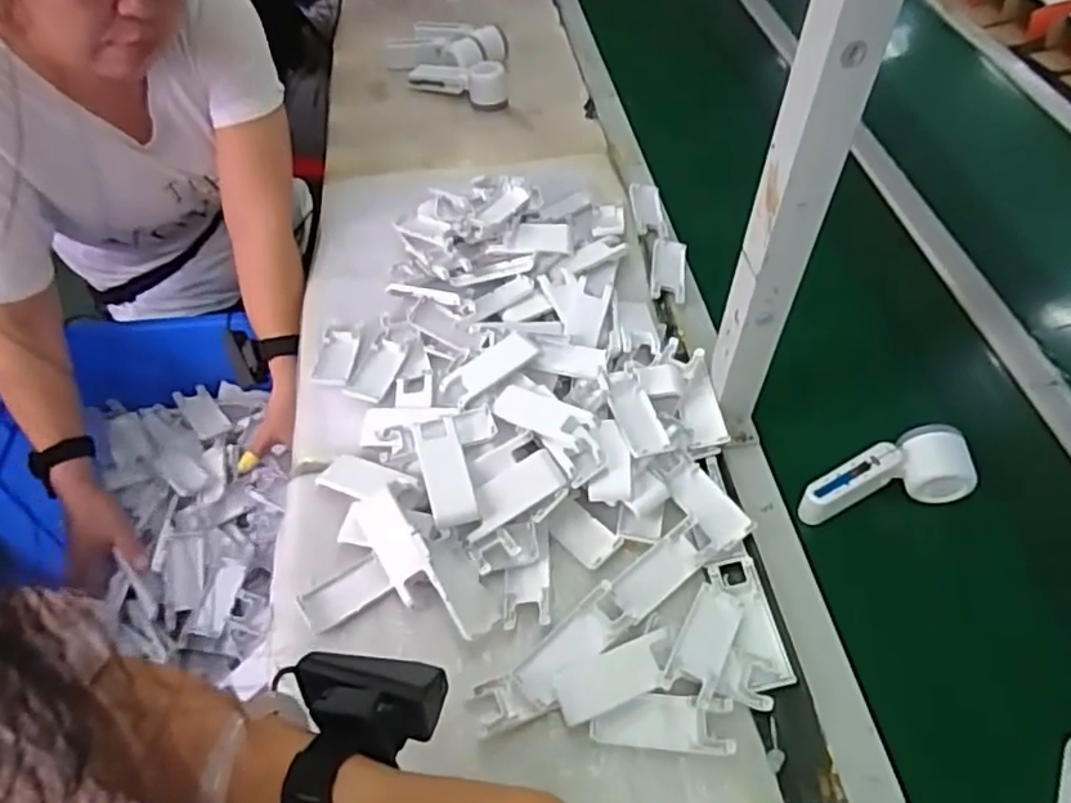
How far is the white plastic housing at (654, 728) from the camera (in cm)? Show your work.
Edge pixels: (589, 728), (735, 740)
Real size ≈ 11.1 cm
Apparent size = √((735 - 589)² + (740 - 728)²) = 146 px
Focal length ≈ 720 px
Distance = focal length · real size / apparent size = 720 · 11.1 / 146 = 54.7 cm
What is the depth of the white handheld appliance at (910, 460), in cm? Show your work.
Edge pixels: (797, 509), (978, 477)
Real size ≈ 16.7 cm
Apparent size = √((978 - 797)² + (509 - 477)²) = 184 px
Distance = focal length · real size / apparent size = 720 · 16.7 / 184 = 65.3 cm
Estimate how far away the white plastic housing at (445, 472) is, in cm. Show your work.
Edge pixels: (431, 421), (459, 526)
Real size ≈ 9.4 cm
Apparent size = √((459 - 431)² + (526 - 421)²) = 109 px
Distance = focal length · real size / apparent size = 720 · 9.4 / 109 = 62.1 cm
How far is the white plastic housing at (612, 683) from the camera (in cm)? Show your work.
Edge pixels: (557, 696), (672, 643)
Real size ≈ 9.7 cm
Apparent size = √((672 - 557)² + (696 - 643)²) = 127 px
Distance = focal length · real size / apparent size = 720 · 9.7 / 127 = 55.0 cm
